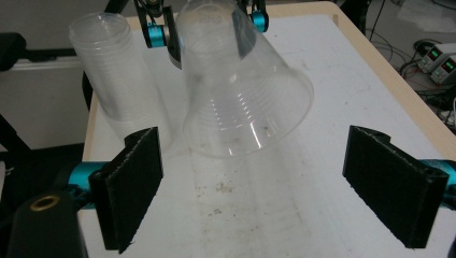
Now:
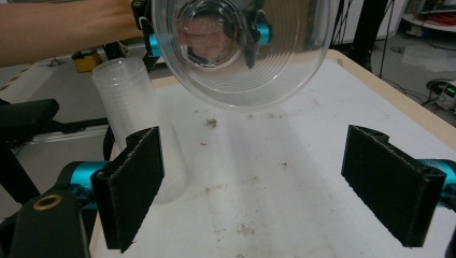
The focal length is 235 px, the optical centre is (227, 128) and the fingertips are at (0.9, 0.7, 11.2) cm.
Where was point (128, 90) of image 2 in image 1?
[111, 55]
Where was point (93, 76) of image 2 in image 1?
[69, 35]
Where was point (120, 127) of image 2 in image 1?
[103, 91]
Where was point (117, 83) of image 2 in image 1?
[99, 47]
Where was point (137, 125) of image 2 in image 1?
[120, 89]
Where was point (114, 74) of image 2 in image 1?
[94, 34]
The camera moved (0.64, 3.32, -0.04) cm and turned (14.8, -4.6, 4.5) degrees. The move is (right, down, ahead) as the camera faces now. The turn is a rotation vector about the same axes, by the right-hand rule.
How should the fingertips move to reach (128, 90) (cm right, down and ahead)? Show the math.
Match in image 1: (111, 55)
Lens distortion: small
With the camera's turn undone = (111, 55) rotated by (-14.8, 4.6, -4.5) degrees = (135, 127)
Disparity in y = 127 − 90 = 37 px
Pixels from centre = 127 − 128 = -1 px
Depth = (focal length × move down − pixels from centre × move ahead) / disparity = (235 × 3.32 − (-1) × (-0.04)) / 37 = (780.2 − 0.04) / 37 = 780.16 / 37 = 21.1 cm
Right of the camera = (x − centre x) × depth / focal length = (128 − 227) × 21.1 / 235 = -8.9 cm
Down from the camera = (y − centre y) × depth / focal length = (90 − 128) × 21.1 / 235 = -3.4 cm
Offset = (right, down, depth) − fingertips = (-8.9, -3.4, 21.1) − (0.9, 0.7, 11.2) = (-9.8, -4.1, 9.9) cm
Between the fingers? no
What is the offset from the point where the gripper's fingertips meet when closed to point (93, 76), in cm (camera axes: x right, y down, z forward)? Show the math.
Match in image 1: (69, 35)
Lens distortion: small
With the camera's turn undone = (69, 35) rotated by (-14.8, 4.6, -4.5) degrees = (99, 113)
Disparity in y = 113 − 76 = 37 px
Pixels from centre = 113 − 128 = -15 px
Depth = (focal length × move down − pixels from centre × move ahead) / disparity = (235 × 3.32 − (-15) × (-0.04)) / 37 = (780.2 − 0.6) / 37 = 779.6 / 37 = 21.1 cm
Right of the camera ≈ -12.2 cm
Down from the camera ≈ -4.7 cm
Offset = (right, down, depth) − fingertips = (-12.2, -4.7, 21.1) − (0.9, 0.7, 11.2) = (-13.1, -5.4, 9.9) cm
Between the fingers? no
